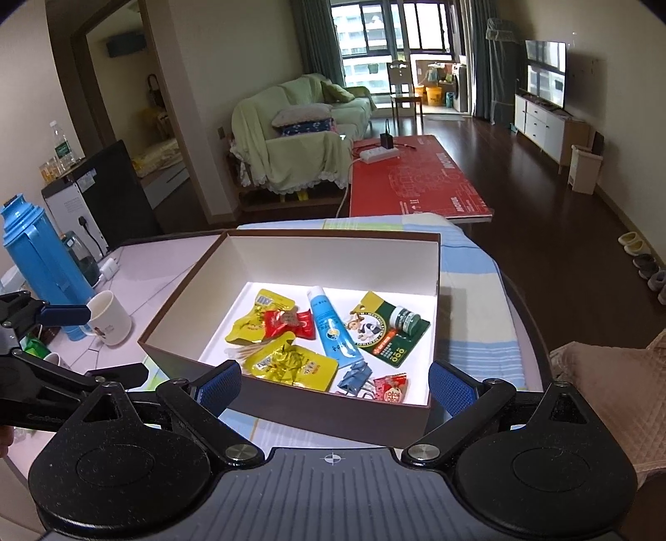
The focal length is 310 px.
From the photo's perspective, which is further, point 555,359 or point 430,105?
point 430,105

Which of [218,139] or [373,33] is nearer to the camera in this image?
[218,139]

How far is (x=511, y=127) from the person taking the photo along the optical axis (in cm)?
322.5

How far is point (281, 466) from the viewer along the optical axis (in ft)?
0.178

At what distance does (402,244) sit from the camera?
1.399 feet

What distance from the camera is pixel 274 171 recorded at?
6.654 ft

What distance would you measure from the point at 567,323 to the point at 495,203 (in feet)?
3.833

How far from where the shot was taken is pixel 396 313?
43.0 cm

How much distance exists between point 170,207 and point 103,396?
332.0 cm

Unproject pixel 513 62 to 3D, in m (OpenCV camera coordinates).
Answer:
(2.539, -3.078, 2.756)

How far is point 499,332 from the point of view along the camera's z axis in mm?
404

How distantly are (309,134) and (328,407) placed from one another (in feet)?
6.407

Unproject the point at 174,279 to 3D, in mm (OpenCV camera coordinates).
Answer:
(-340, -26, 651)

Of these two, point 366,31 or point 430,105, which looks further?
point 430,105

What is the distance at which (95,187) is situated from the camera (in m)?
0.885

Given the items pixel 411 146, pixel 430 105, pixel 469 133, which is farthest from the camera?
pixel 430 105

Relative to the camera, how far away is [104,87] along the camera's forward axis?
7.844 feet

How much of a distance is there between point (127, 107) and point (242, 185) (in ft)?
8.360

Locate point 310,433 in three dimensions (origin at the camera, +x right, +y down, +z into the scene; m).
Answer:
(-0.018, 0.174, 0.354)

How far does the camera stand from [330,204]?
2.240 metres

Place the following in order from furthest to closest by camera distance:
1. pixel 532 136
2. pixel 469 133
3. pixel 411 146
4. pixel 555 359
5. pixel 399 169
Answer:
pixel 469 133 → pixel 532 136 → pixel 411 146 → pixel 399 169 → pixel 555 359

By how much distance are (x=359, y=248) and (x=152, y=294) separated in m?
0.474

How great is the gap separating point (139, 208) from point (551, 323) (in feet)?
6.457
